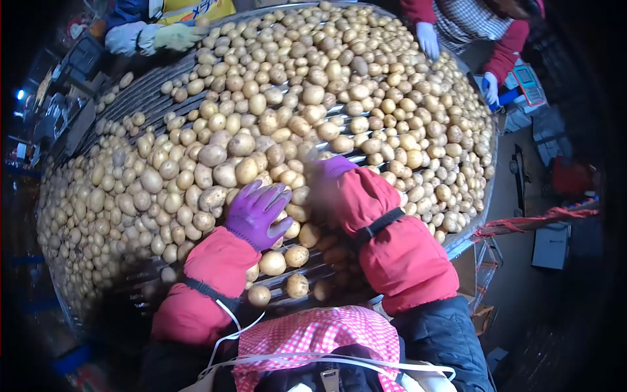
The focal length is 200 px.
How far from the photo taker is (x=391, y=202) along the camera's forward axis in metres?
0.295

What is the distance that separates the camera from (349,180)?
12.58 inches

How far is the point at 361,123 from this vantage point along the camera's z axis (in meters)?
0.476

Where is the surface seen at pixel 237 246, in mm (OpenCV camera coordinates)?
(-123, 78, 319)

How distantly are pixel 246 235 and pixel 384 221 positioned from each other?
23.4 cm

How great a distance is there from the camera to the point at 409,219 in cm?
28.1

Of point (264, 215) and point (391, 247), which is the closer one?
point (391, 247)

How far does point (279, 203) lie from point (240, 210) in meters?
0.072

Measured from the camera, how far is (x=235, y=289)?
31.7cm

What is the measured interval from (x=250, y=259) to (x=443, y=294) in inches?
12.73

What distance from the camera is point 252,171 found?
1.217 feet

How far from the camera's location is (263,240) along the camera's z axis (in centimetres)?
35.7

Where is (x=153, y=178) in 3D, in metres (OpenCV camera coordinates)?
(-0.337, -0.045, 0.336)

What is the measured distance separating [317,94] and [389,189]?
0.286m

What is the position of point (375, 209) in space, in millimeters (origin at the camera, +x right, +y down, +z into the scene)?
(100, 15, 295)

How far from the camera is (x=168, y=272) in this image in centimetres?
38.5

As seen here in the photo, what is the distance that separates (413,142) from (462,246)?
0.340 meters

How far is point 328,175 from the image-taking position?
0.373m

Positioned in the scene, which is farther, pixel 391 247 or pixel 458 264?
pixel 458 264

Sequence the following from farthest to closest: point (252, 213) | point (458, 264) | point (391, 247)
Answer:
point (458, 264) → point (252, 213) → point (391, 247)

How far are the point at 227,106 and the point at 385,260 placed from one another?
48.8 cm

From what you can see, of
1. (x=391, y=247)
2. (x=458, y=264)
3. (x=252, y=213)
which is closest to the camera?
(x=391, y=247)
